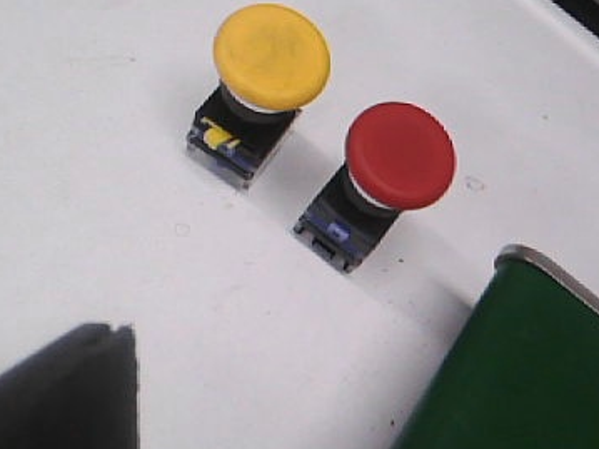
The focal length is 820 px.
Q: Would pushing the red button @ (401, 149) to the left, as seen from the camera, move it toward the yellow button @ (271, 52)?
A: Yes
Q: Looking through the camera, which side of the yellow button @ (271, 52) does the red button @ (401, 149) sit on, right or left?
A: Right
